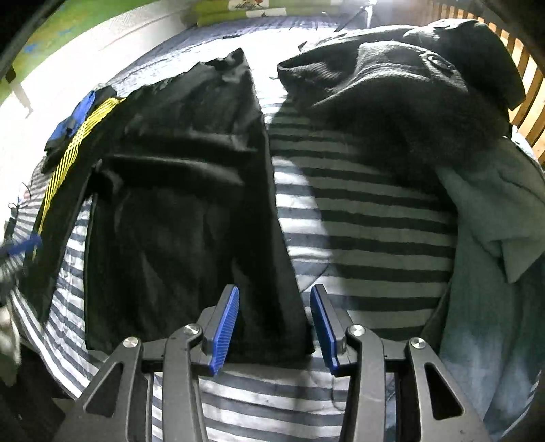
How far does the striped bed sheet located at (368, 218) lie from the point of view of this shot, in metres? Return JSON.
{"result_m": 0.139}

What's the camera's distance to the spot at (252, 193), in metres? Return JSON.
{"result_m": 0.155}

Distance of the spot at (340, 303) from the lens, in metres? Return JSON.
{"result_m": 0.119}

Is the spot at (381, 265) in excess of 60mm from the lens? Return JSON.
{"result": true}

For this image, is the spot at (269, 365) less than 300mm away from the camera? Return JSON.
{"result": true}

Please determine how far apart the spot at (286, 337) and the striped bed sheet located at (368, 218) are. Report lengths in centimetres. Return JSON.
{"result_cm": 9.8}

